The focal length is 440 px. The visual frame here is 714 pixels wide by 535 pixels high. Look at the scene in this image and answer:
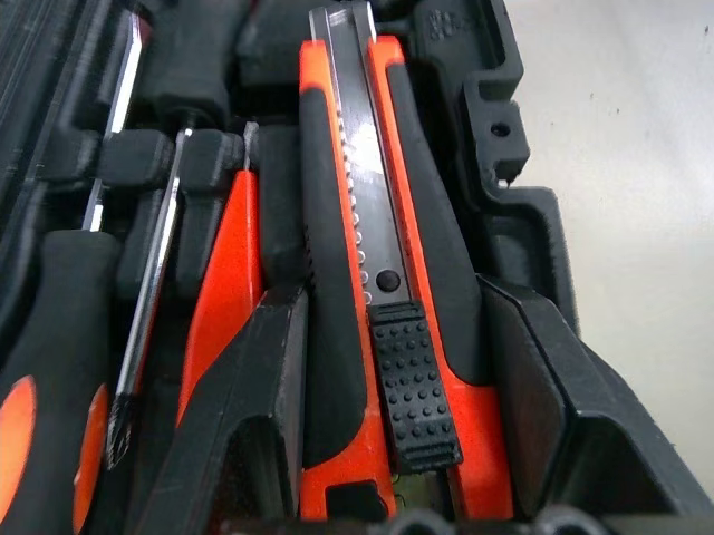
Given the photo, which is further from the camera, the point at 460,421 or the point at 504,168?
the point at 504,168

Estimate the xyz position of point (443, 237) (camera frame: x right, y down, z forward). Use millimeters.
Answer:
(20, -7, 101)

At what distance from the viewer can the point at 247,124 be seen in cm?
12.1

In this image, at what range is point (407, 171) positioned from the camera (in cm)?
10.8

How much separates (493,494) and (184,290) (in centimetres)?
7.8

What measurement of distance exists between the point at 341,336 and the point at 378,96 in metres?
0.067

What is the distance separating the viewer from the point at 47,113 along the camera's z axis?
0.120 m

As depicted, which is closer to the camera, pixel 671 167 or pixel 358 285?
pixel 358 285

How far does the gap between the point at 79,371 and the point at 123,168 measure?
0.052 m

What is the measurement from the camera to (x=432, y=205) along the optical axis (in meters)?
0.105

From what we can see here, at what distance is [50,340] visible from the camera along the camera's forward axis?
0.310ft

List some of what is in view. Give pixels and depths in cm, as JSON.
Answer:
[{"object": "utility knife", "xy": [374, 280], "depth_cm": 10.1}]

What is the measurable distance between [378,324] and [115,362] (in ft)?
0.206

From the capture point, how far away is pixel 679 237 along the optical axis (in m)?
0.126

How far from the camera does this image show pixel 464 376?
3.38 inches

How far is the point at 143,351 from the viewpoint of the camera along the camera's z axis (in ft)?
0.317

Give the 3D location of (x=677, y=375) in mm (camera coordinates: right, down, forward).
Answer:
(83, 27, 110)

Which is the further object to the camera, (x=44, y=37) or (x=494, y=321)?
(x=44, y=37)
